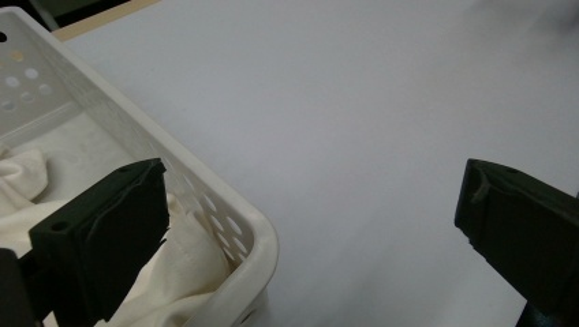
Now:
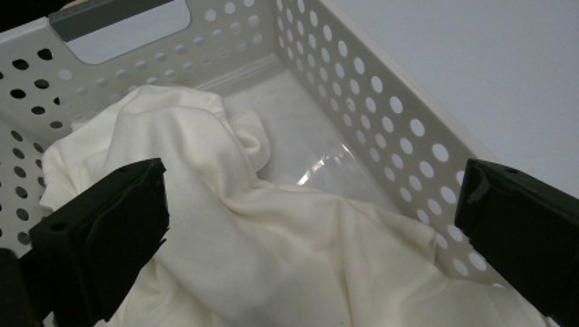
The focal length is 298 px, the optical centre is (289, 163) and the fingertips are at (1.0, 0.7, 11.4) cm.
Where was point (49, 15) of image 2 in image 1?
out of view
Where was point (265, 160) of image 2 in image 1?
[40, 186]
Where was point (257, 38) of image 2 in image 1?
[45, 89]
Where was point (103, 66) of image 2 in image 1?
out of view
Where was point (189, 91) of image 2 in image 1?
out of view
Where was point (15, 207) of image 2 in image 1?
out of view
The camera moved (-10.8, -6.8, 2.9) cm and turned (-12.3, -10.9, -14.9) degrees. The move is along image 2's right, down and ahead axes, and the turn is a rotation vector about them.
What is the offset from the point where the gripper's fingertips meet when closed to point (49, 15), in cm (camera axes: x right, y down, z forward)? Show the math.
In image 1: out of view, so can't triangulate
Depth ≈ 17.2 cm
Right of the camera ≈ -14.0 cm
Down from the camera ≈ -8.7 cm
From the fingertips = (right, down, depth) - fingertips = (-14.0, -8.7, 17.2) - (1.0, 0.7, 11.4) = (-15.0, -9.4, 5.8) cm
Between the fingers? no
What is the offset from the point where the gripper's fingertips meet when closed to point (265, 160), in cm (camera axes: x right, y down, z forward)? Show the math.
In image 1: (40, 186)
Lens distortion: small
Corrected for the turn = (40, 186) rotated by (12.3, 10.9, 14.9) degrees = (128, 71)
Shift in x = 128 - 265 = -137 px
Pixels from centre = 128 - 289 = -161 px
Depth = (focal length * move right - pixels from centre * move ahead) / shift = (298 * (-10.8) - (-161) * 2.9) / (-137) = (-3218.4 - (-466.9)) / (-137) = -2751.5 / (-137) = 20.1 cm
Right of the camera = (x - centre x) * depth / focal length = (265 - 289) * 20.1 / 298 = -1.6 cm
Down from the camera = (y - centre y) * depth / focal length = (160 - 163) * 20.1 / 298 = -0.2 cm
From the fingertips = (right, down, depth) - fingertips = (-1.6, -0.2, 20.1) - (1.0, 0.7, 11.4) = (-2.6, -0.9, 8.7) cm
Between the fingers? no
